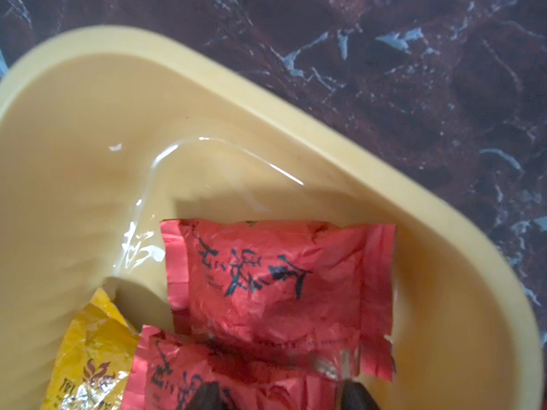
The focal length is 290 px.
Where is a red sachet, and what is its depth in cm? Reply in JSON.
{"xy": [279, 289], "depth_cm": 10.6}
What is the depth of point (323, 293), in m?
0.105
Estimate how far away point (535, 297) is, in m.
0.125
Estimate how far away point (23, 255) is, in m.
0.108
